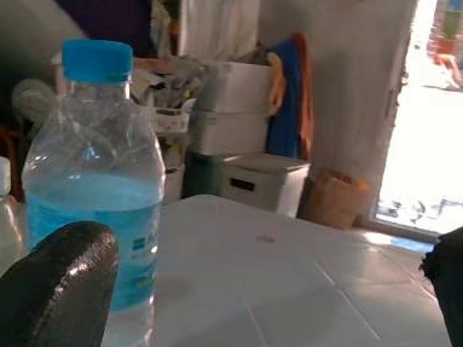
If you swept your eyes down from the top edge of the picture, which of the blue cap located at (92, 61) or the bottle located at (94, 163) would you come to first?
The blue cap
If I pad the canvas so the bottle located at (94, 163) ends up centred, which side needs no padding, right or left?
Right
